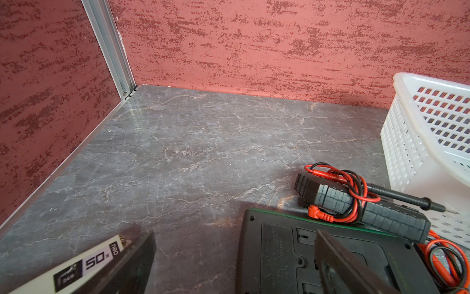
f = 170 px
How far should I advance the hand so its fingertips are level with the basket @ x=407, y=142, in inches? About 5 inches.
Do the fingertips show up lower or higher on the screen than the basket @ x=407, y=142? The fingertips are lower in the photo.
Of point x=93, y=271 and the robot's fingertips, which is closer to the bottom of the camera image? Point x=93, y=271 is closer to the bottom edge than the robot's fingertips.
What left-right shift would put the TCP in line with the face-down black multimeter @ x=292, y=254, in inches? Approximately 2 inches to the right.
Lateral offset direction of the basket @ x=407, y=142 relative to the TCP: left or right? Right.
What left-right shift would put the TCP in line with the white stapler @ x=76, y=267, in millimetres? My estimate is 121 millimetres to the left.
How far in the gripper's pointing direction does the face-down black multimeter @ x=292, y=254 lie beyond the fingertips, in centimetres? About 3 centimetres, forward only.
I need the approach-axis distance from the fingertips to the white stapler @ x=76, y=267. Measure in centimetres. Roughly 1 centimetre.
